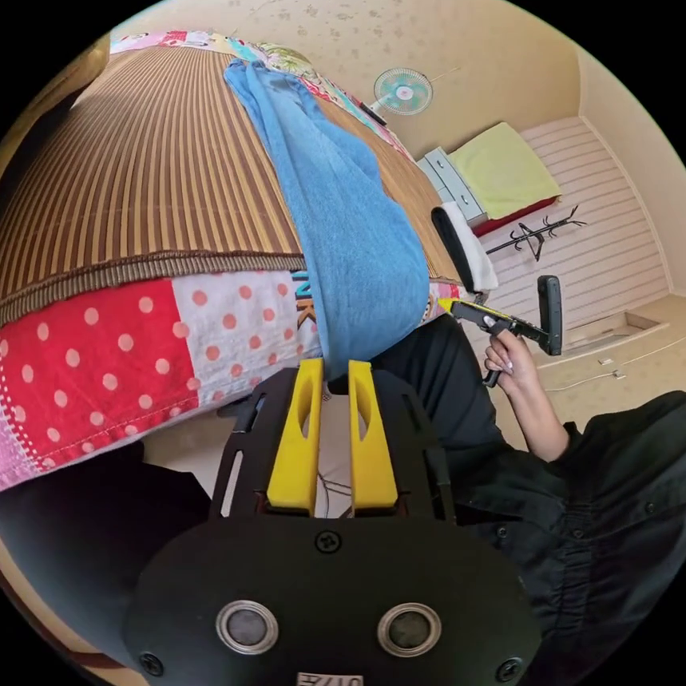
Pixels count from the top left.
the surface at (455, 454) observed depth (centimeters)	41.5
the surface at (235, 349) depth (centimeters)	14.9
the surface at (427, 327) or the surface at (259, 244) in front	surface at (259, 244)
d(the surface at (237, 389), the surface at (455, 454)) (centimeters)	46.2
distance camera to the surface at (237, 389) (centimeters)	16.4
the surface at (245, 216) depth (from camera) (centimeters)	16.4
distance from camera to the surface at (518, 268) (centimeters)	200.0
